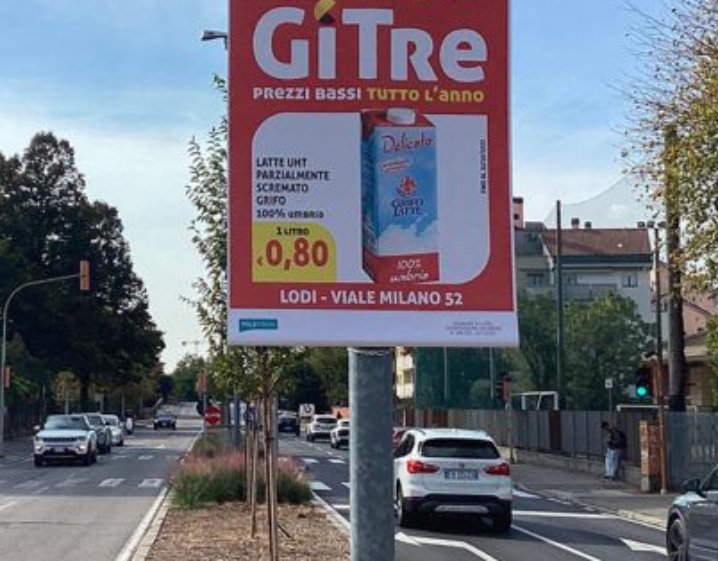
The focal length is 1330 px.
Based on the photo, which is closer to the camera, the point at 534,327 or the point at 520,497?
the point at 520,497

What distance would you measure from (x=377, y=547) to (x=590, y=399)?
70.8 meters

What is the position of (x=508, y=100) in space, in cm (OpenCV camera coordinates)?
(53, -64, 472)

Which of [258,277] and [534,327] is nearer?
[258,277]

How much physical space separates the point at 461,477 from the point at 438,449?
0.59 meters

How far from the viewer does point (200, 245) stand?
51.0ft

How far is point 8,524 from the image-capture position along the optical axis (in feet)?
74.8

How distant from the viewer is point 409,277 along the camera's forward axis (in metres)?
4.64

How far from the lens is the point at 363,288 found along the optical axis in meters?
4.64

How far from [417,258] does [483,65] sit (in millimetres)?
742

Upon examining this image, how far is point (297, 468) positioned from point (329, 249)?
21082mm

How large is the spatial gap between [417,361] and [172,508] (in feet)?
156

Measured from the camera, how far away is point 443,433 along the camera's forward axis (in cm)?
2201

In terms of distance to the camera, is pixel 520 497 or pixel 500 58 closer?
pixel 500 58

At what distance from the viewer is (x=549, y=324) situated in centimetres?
7311

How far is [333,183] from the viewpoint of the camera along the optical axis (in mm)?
4685

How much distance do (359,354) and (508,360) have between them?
67175 millimetres

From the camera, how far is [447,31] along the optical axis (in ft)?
15.6

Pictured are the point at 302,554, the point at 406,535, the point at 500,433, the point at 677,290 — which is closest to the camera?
the point at 302,554

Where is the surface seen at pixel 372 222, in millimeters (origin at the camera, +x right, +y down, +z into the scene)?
(47, -205, 4687)

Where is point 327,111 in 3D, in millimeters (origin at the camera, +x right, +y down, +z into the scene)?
(-111, -600, 4705)

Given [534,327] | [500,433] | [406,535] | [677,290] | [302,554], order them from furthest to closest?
[534,327], [500,433], [677,290], [406,535], [302,554]

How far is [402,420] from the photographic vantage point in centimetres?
7774
